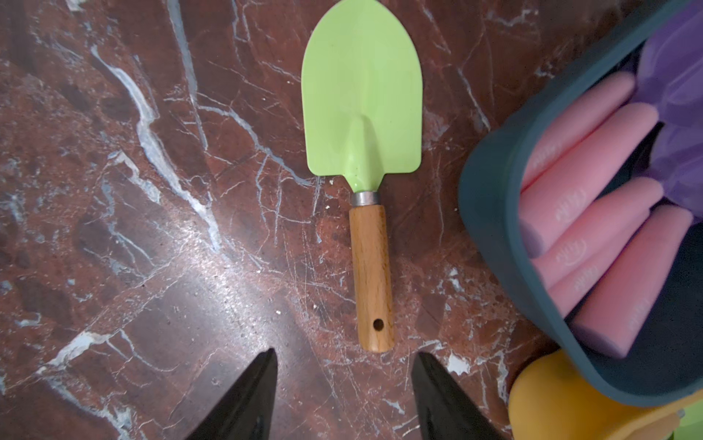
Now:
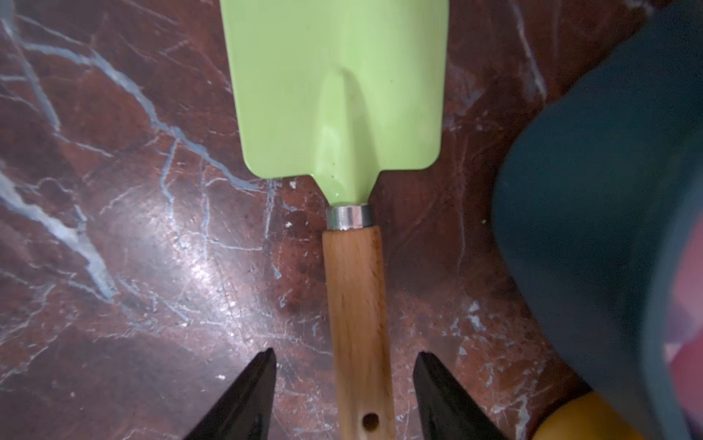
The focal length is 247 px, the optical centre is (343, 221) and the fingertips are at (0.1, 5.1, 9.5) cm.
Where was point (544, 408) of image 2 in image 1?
[519, 364]
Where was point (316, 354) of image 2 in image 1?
[342, 300]
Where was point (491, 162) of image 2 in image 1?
[457, 169]
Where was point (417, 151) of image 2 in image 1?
[407, 162]
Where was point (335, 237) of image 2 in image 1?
[357, 210]
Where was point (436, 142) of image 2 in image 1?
[418, 156]
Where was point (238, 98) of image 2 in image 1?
[306, 131]
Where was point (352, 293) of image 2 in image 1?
[367, 242]
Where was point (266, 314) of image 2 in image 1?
[310, 268]
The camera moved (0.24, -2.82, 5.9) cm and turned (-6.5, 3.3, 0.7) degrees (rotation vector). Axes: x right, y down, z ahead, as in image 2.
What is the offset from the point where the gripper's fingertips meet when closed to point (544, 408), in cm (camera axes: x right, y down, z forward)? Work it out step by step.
Same point in image 1: (519, 364)
Lens distortion: small
Corrected for the turn = (519, 364) rotated by (6.5, -3.3, -0.7) degrees = (491, 323)
Shift in y = 323 - 408 = -85 px
Pixels from centre = 323 - 221 = 102 px
Depth = (focal length * move down - pixels from centre * move ahead) / shift = (247 * (-2.82) - 102 * 5.9) / (-85) = (-696.54 - 601.8) / (-85) = -1298.34 / (-85) = 15.3 cm
Right of the camera ≈ 12.5 cm
Down from the camera ≈ 10.8 cm
From the fingertips = (right, down, depth) - fingertips = (12.5, 10.8, 15.3) - (0.1, 5.1, 9.5) = (12.4, 5.7, 5.8) cm
Would the fingertips close on that exact spot? no
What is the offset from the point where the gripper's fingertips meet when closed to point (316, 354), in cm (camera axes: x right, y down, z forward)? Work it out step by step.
Same point in image 1: (342, 300)
Lens distortion: small
Corrected for the turn = (342, 300) rotated by (6.5, -3.3, -0.7) degrees = (329, 270)
Shift in y = 270 - 354 = -84 px
Pixels from centre = 270 - 221 = 49 px
Depth = (focal length * move down - pixels from centre * move ahead) / shift = (247 * (-2.82) - 49 * 5.9) / (-84) = (-696.54 - 289.1) / (-84) = -985.64 / (-84) = 11.7 cm
Right of the camera ≈ -1.3 cm
Down from the camera ≈ 5.9 cm
From the fingertips = (right, down, depth) - fingertips = (-1.3, 5.9, 11.7) - (0.1, 5.1, 9.5) = (-1.4, 0.8, 2.2) cm
Would the fingertips close on that exact spot? no
